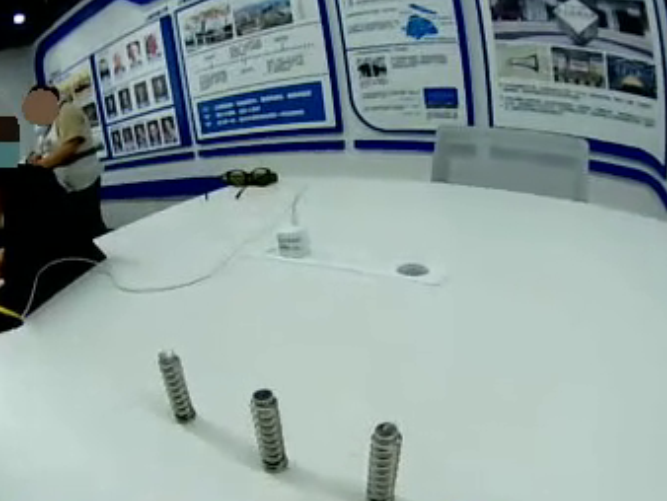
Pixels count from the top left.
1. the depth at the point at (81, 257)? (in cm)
approximately 61.7 cm
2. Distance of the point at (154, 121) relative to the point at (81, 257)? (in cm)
approximately 282.2 cm
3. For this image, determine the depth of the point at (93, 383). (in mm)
approximately 316 mm
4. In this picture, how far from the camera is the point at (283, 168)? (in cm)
approximately 267.2 cm
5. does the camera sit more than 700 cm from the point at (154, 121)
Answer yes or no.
no
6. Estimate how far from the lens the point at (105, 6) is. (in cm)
approximately 279.8 cm
